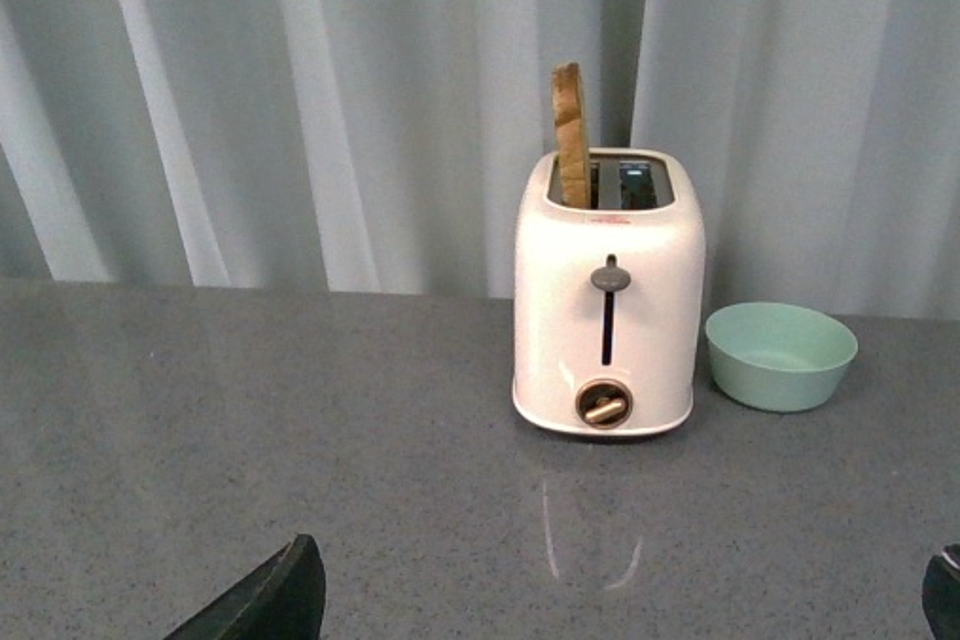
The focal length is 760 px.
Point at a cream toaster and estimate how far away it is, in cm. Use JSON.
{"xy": [608, 275], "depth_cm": 45.4}
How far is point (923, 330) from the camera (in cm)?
73.6
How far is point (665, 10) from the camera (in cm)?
60.5
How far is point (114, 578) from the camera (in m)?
0.438
